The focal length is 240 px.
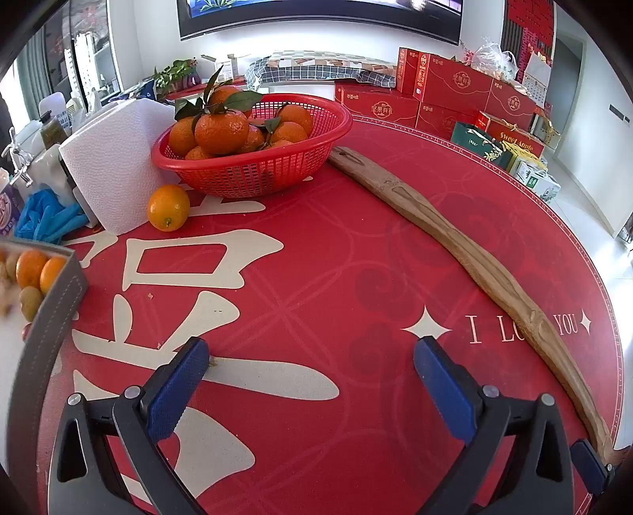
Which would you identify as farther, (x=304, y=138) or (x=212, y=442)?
(x=304, y=138)

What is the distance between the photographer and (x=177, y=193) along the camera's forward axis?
143mm

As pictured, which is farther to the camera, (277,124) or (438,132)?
(438,132)

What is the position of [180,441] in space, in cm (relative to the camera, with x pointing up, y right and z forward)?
(-8.2, -6.2, 8.3)

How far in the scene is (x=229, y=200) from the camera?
180 mm

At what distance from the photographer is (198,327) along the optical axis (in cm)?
11.9

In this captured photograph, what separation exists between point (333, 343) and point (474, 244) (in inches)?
4.76

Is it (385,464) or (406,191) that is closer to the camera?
(385,464)

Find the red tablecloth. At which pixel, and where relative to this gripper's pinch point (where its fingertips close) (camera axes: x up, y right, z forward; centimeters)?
(317, 277), offset (3.1, 0.4, 0.7)

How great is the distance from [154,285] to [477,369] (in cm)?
19.9

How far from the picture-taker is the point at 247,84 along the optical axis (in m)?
1.088

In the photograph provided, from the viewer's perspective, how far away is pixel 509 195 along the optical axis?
20.2 cm

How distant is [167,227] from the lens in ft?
0.481

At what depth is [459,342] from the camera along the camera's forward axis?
0.112 metres

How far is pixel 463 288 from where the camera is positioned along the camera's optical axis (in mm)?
132

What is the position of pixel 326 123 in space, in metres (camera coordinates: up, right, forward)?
(0.138, 0.015, 0.199)

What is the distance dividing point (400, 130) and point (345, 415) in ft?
1.082
